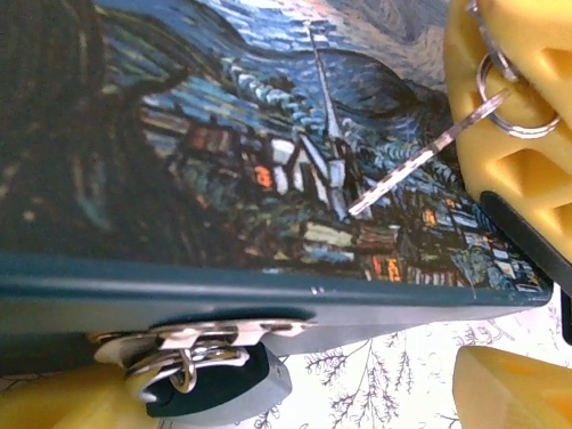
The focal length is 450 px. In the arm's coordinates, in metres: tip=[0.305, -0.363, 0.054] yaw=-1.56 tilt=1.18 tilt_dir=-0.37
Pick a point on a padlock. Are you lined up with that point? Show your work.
Padlock: at (217, 387)
Where the gripper would land, going straight down: (308, 367)
Gap right in the image ~ -0.024 m
Gap up in the image ~ -0.008 m
Image right, in the arm's axes = (cos(yaw), sin(yaw)) = (cos(-1.56), sin(-1.56)) = (0.011, -1.000)
Image up, in the arm's axes = (-sin(yaw), cos(yaw)) = (1.000, 0.011)
Move = gap right * image right + gap up * image up = -0.024 * (0.011, -1.000) + (-0.008) * (1.000, 0.011) = (-0.008, 0.024) m
Goal = tip + move = (0.305, -0.363) + (-0.008, 0.024) = (0.297, -0.339) m
Length of the move = sqrt((-0.008)**2 + 0.024**2) = 0.025 m
Lined up (within 0.02 m)? 0.025 >= 0.02, so no
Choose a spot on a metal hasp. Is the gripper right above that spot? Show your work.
Metal hasp: at (205, 332)
Where the gripper would land, going straight down: (308, 367)
Gap right in the image ~ -0.037 m
Gap up in the image ~ -0.005 m (as if seen from straight overhead; perspective puts the point's pixel above the landing spot)
Image right, in the arm's axes = (cos(yaw), sin(yaw)) = (cos(-1.56), sin(-1.56)) = (0.011, -1.000)
Image up, in the arm's axes = (-sin(yaw), cos(yaw)) = (1.000, 0.011)
Move = gap right * image right + gap up * image up = -0.037 * (0.011, -1.000) + (-0.005) * (1.000, 0.011) = (-0.005, 0.037) m
Goal = tip + move = (0.305, -0.363) + (-0.005, 0.037) = (0.300, -0.326) m
Length of the move = sqrt((-0.005)**2 + 0.037**2) = 0.037 m
Lined up (within 0.02 m)? 0.037 >= 0.02, so no
